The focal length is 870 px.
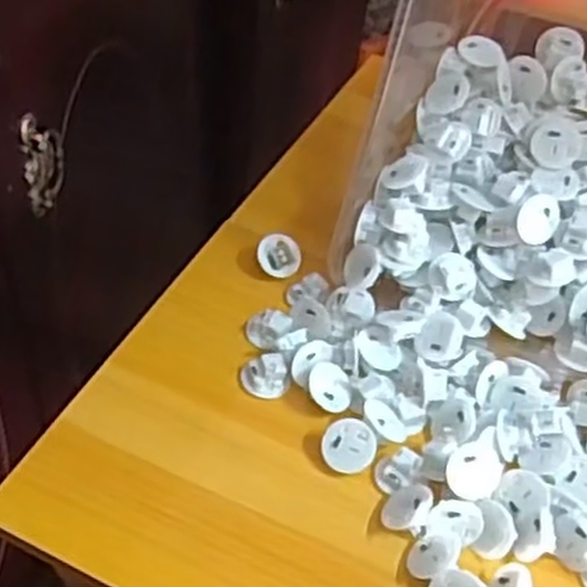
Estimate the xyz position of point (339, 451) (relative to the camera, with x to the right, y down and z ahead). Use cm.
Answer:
(2.8, 9.7, 53.3)

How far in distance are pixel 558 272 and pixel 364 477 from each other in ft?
0.608

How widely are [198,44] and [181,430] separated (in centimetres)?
41.7

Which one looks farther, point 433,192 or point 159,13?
point 159,13

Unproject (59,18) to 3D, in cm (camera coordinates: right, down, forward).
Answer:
(-16.3, -19.2, 61.1)

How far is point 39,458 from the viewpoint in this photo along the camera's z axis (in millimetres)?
517

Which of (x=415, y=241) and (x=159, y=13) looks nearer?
(x=415, y=241)

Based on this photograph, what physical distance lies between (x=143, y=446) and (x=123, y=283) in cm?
35.0

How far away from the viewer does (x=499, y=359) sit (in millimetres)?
580

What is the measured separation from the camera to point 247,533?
504mm

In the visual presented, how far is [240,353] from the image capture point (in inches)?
23.32

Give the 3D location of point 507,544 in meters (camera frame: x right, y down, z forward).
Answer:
(0.123, 0.144, 0.498)

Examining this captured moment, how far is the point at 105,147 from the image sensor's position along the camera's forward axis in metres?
0.747

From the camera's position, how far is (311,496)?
1.716 ft

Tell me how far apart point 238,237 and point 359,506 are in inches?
9.53

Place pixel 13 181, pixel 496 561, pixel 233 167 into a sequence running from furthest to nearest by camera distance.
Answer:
pixel 233 167
pixel 13 181
pixel 496 561

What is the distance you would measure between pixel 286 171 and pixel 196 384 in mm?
231

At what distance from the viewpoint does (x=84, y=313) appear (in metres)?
0.818

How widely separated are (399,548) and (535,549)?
3.04 inches

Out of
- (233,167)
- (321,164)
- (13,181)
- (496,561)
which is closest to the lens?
(496,561)

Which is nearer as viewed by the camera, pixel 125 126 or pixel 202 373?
pixel 202 373

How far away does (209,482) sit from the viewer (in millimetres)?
520

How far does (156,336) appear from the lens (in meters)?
0.591
